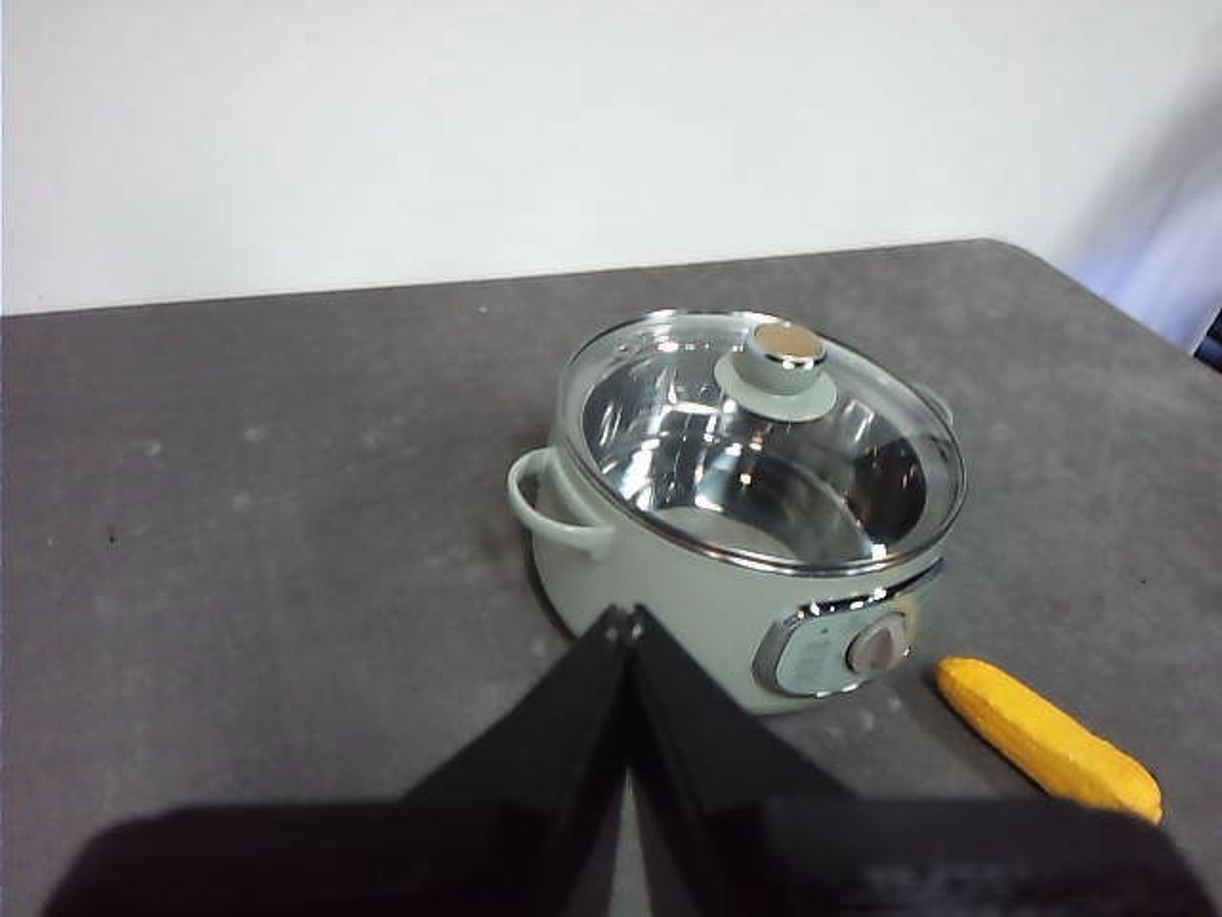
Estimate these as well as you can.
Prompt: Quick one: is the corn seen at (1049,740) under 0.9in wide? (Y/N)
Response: N.

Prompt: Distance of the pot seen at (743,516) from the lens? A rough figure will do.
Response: The pot seen at (743,516) has a depth from the camera of 62cm.

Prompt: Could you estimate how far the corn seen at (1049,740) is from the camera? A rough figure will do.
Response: The estimated depth of the corn seen at (1049,740) from the camera is 49cm.

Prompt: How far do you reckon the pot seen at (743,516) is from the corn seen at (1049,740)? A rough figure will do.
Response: Taking depth into account, the pot seen at (743,516) and the corn seen at (1049,740) are 23cm apart.

